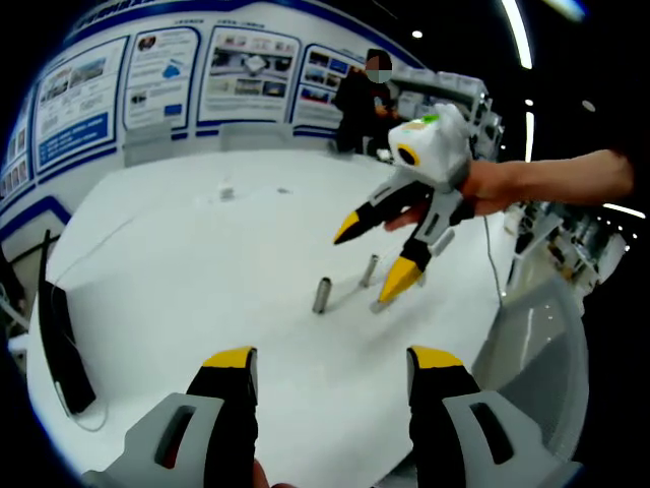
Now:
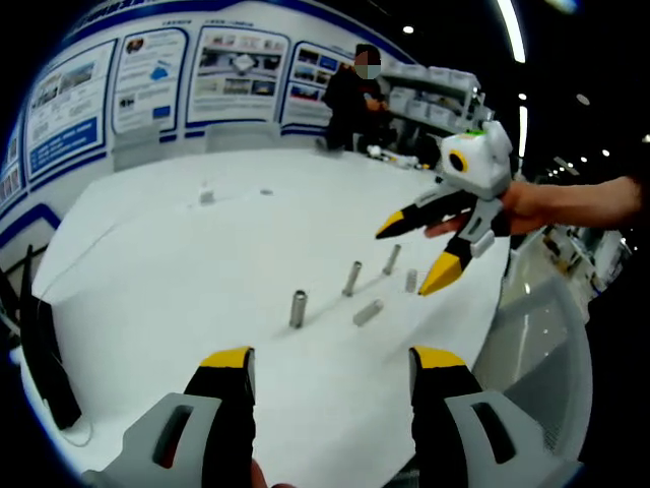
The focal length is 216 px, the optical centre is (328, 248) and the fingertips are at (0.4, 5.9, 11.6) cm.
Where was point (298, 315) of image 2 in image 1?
[321, 301]
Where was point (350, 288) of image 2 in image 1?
[367, 280]
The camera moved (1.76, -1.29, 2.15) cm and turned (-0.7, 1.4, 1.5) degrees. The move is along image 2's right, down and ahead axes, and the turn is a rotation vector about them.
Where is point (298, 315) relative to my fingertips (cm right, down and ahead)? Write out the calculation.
Match in image 1: (321, 301)
Lens distortion: too large to triangulate
Depth ≈ 23.6 cm
Right of the camera ≈ -3.5 cm
Down from the camera ≈ 7.6 cm
Offset = (right, down, depth) - fingertips = (-3.5, 7.6, 23.6) - (0.4, 5.9, 11.6) = (-3.9, 1.7, 12.0) cm
Is that point where the fingertips would close? no
